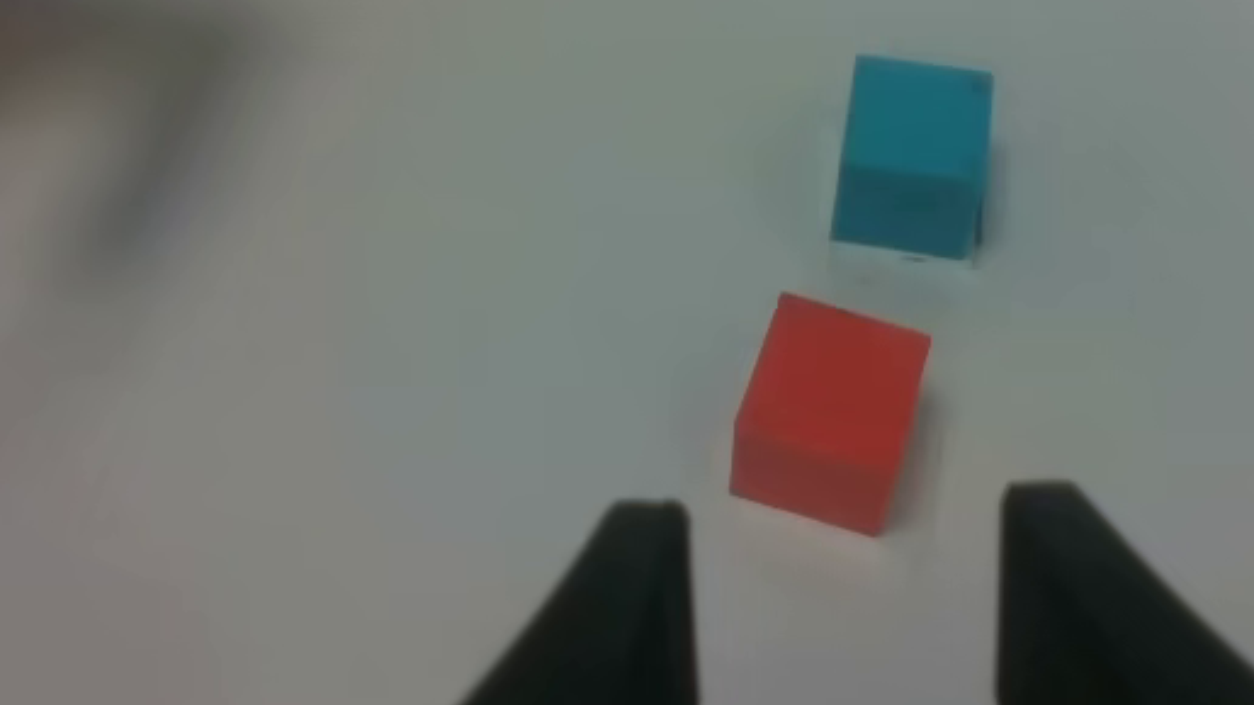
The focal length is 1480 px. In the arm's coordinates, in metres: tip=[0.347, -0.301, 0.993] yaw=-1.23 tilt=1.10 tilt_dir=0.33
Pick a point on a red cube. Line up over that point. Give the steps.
Red cube: at (832, 407)
Spot straight below the gripper: below the picture
Offset right in the picture ≈ 0.022 m
Offset up in the picture ≈ 0.140 m
Picture right, in the arm's axes = (cos(yaw), sin(yaw)) = (cos(-1.23), sin(-1.23)) = (0.334, -0.942)
Picture up, in the arm's axes = (-sin(yaw), cos(yaw)) = (0.942, 0.334)
Move = offset right · picture right + offset up · picture up = 0.022 · (0.334, -0.942) + 0.140 · (0.942, 0.334) = (0.139, 0.026) m
New position = tip + move = (0.347, -0.301) + (0.139, 0.026) = (0.486, -0.275) m
Length of the move = √(0.139² + 0.026²) = 0.141 m
Lined up before moving (within 0.02 m)? 0.141 ≥ 0.02, so no
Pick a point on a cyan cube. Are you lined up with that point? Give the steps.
Cyan cube: at (917, 151)
Spot straight below the gripper: below the picture
Offset right in the picture ≈ 0.048 m
Offset up in the picture ≈ 0.220 m
Picture right, in the arm's axes = (cos(yaw), sin(yaw)) = (cos(-1.23), sin(-1.23)) = (0.334, -0.942)
Picture up, in the arm's axes = (-sin(yaw), cos(yaw)) = (0.942, 0.334)
Move = offset right · picture right + offset up · picture up = 0.048 · (0.334, -0.942) + 0.220 · (0.942, 0.334) = (0.223, 0.028) m
New position = tip + move = (0.347, -0.301) + (0.223, 0.028) = (0.570, -0.273) m
Length of the move = √(0.223² + 0.028²) = 0.225 m
Lined up (within 0.02 m)? 0.225 ≥ 0.02, so no
